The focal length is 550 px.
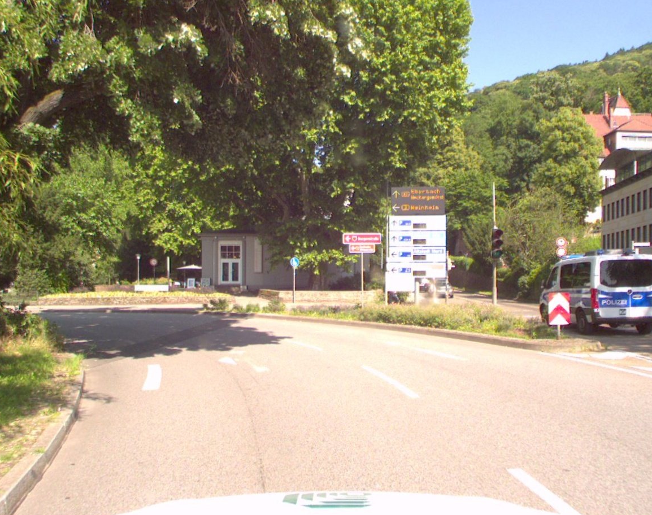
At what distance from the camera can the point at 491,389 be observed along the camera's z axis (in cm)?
782

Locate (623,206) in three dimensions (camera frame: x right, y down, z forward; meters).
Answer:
(30.90, -5.18, 57.89)

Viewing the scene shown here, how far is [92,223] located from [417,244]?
3447cm

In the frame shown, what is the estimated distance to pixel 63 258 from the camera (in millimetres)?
40766

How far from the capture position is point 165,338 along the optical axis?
54.3 ft

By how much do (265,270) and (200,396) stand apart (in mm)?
40838

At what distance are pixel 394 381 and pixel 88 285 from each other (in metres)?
40.9

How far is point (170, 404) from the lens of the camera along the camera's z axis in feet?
23.5

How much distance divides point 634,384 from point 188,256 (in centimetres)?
7413

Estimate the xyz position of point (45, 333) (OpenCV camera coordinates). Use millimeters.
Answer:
(-6267, 1682, 12049)

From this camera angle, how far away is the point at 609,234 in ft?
202

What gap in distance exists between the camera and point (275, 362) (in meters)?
10.9

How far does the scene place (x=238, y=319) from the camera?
2326cm

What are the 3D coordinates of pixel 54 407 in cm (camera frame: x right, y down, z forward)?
(-320, 175, 633)

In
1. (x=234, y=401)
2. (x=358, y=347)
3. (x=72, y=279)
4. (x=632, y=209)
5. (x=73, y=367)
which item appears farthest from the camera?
(x=632, y=209)

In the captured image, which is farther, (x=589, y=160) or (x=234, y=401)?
(x=589, y=160)

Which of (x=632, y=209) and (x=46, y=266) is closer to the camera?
(x=46, y=266)

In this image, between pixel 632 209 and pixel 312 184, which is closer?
pixel 312 184

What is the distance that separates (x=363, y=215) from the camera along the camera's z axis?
41.9 m

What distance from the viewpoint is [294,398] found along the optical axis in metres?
7.40

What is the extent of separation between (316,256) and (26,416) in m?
34.3

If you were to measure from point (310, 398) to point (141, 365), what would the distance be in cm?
487

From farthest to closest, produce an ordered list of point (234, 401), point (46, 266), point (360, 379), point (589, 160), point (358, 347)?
point (589, 160) > point (46, 266) > point (358, 347) > point (360, 379) > point (234, 401)
